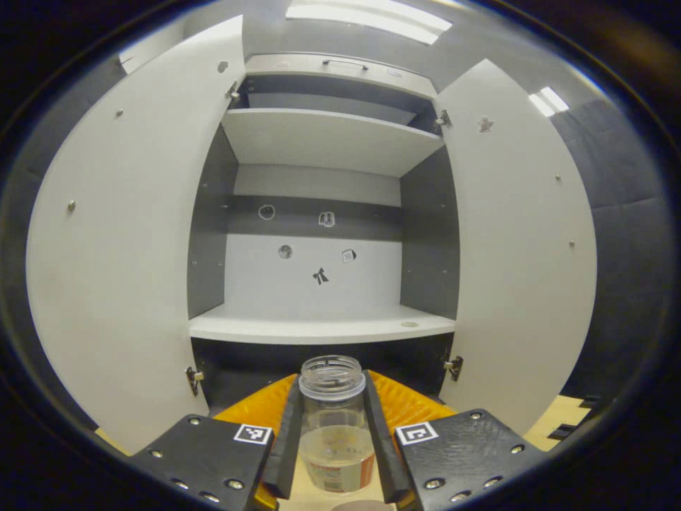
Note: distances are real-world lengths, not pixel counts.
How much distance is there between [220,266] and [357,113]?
62.1 cm

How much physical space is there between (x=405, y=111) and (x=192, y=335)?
2.572 ft

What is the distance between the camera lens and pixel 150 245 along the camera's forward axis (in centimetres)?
18.8

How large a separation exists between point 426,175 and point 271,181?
1.421ft

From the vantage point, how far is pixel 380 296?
66.2cm

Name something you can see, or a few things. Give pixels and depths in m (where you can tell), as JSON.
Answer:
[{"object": "open cabinet", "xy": [319, 330], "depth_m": 0.376}, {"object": "coaster", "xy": [365, 506]}]

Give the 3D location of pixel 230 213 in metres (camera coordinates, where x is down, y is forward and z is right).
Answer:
(-0.135, 0.571, -0.305)

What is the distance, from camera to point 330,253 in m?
0.64

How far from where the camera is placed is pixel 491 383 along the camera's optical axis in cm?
26.0

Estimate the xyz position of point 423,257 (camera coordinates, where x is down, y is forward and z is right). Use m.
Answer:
(0.007, 0.553, 0.213)

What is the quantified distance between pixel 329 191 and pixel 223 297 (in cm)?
45.7

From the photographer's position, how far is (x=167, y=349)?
20.3cm

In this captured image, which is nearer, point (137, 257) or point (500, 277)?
point (137, 257)

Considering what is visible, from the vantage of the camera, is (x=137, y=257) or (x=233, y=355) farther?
(x=233, y=355)

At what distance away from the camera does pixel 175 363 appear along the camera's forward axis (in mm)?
213

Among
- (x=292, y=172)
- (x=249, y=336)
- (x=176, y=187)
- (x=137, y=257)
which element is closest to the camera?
(x=137, y=257)

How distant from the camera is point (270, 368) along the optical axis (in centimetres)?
54.6

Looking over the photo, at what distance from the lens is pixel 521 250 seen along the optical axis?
0.851 ft
